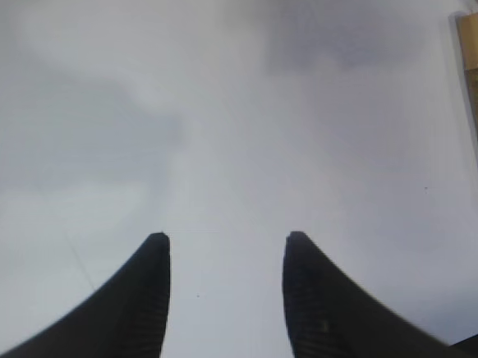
Question: Tell the distance of the fingers tips to the gold pen at (x=474, y=60). No need to be exact.
Answer: 0.21 meters

